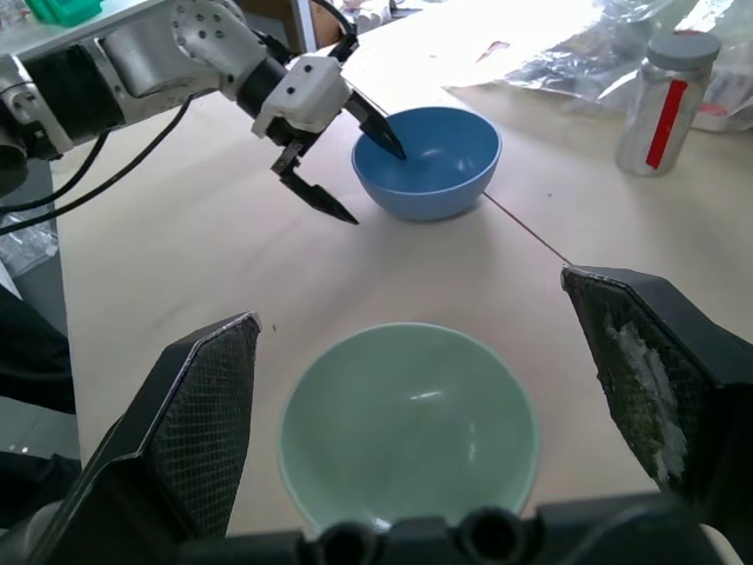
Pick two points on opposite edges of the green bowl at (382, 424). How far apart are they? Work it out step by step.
Physical size ≈ 13.2 cm
Edges: (278, 432), (535, 414)
Size in the image = sqrt((535 - 278)^2 + (432 - 414)^2) = 258 px
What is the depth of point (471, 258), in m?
0.387
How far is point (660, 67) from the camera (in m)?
0.363
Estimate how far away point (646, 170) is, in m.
0.424
